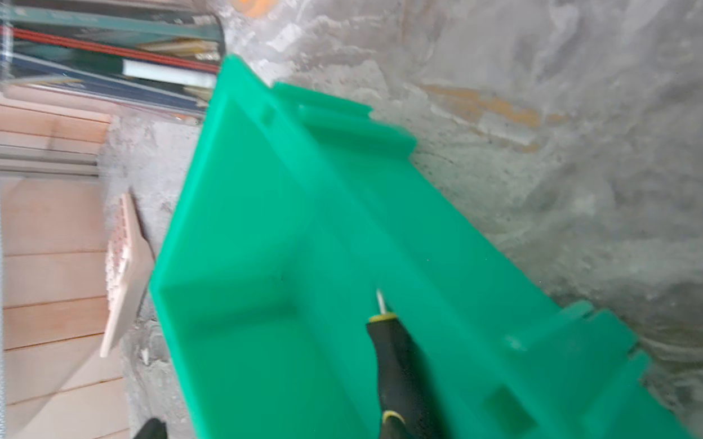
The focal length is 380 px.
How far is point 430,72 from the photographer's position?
16.6cm

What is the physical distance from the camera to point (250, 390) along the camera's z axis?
16.1 cm

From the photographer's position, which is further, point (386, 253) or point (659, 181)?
point (659, 181)

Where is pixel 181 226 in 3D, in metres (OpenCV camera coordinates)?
(-0.076, 0.003, 0.156)

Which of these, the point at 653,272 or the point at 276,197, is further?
the point at 276,197

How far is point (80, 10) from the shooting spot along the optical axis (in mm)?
199

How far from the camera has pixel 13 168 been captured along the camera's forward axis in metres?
0.481

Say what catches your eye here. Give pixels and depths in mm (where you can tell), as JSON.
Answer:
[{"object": "screwdriver", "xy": [391, 354]}, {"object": "green bin", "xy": [283, 254], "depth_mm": 211}]

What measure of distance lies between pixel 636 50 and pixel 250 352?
0.172 meters

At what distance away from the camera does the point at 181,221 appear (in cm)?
15.5

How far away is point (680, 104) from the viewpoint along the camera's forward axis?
0.122m

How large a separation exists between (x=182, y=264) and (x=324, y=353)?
87 mm

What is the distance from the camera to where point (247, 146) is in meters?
0.149

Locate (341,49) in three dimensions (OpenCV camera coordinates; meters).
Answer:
(-0.007, -0.082, 0.198)

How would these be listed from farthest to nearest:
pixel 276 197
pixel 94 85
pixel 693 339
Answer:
1. pixel 94 85
2. pixel 276 197
3. pixel 693 339

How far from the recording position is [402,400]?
0.150m

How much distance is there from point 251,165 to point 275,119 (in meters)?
0.054

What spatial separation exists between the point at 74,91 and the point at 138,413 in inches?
14.27
